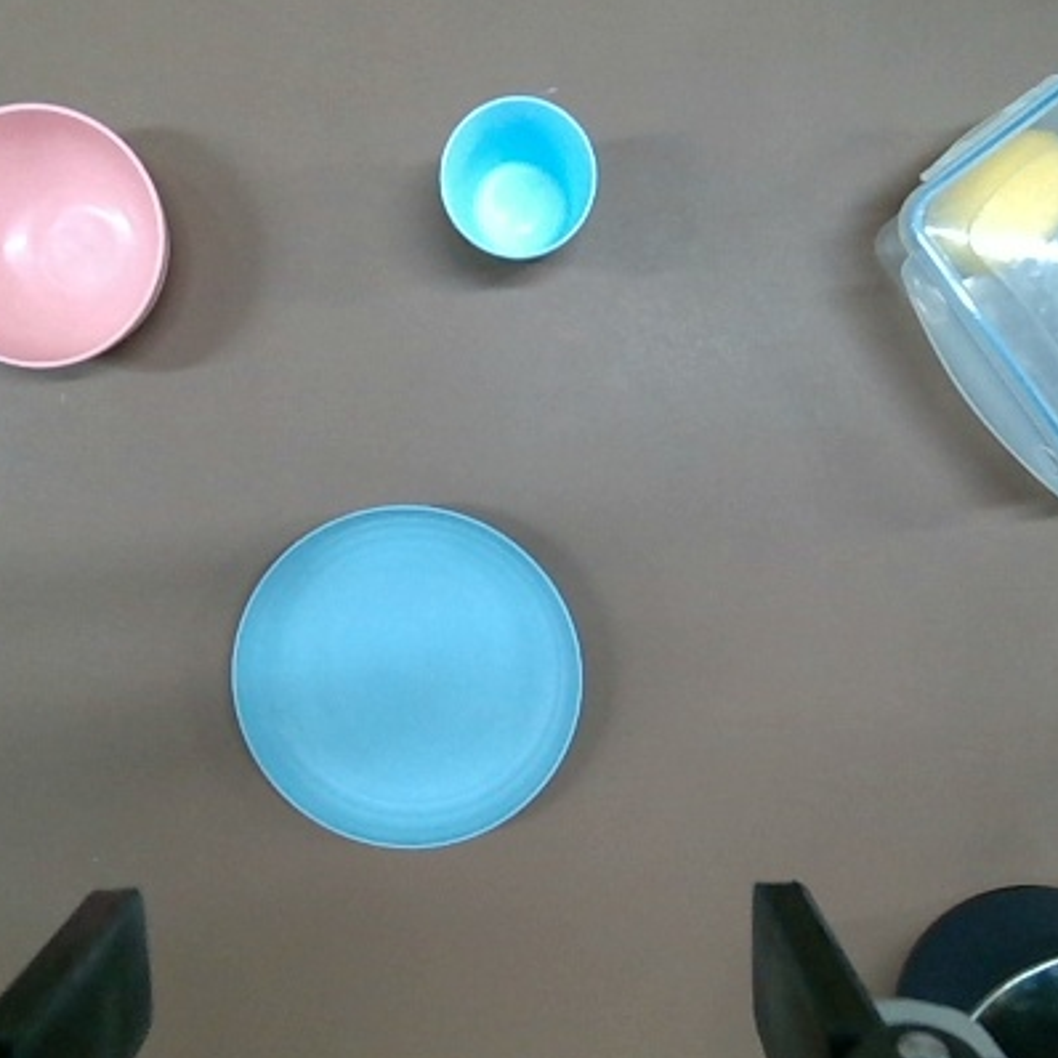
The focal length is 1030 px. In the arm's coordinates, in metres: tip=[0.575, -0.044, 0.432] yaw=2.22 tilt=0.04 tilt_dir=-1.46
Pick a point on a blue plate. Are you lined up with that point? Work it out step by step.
Blue plate: at (405, 655)
Spot straight below the gripper: (524, 560)
Offset right in the picture ≈ -0.070 m
Offset up in the picture ≈ -0.056 m
Picture right, in the arm's axes = (cos(yaw), sin(yaw)) = (cos(2.22), sin(2.22)) = (-0.605, 0.797)
Picture up, in the arm's axes = (-sin(yaw), cos(yaw)) = (-0.797, -0.605)
Move = offset right × picture right + offset up × picture up = -0.070 × (-0.605, 0.797) + (-0.056) × (-0.797, -0.605) = (0.087, -0.022) m
New position = tip + move = (0.575, -0.044) + (0.087, -0.022) = (0.662, -0.066) m
Length of the move = √(0.087² + (-0.022)²) = 0.090 m
Lined up (within 0.02 m)? 0.090 ≥ 0.02, so no
